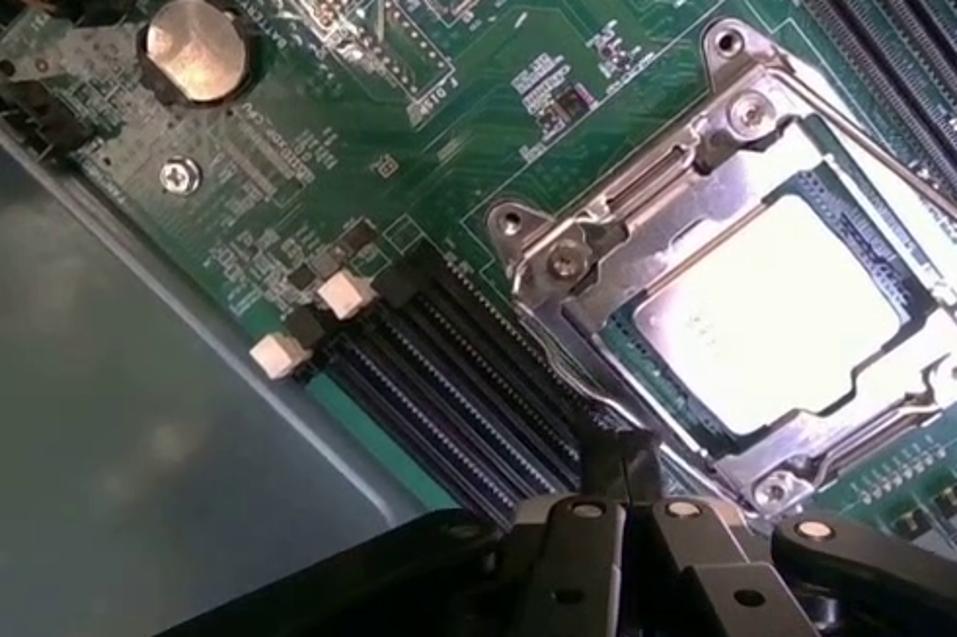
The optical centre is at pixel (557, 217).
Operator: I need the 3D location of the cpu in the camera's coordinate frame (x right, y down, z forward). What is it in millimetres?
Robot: (43, 19, 154)
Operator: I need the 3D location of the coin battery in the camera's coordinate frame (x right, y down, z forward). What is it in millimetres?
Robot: (-70, -32, 148)
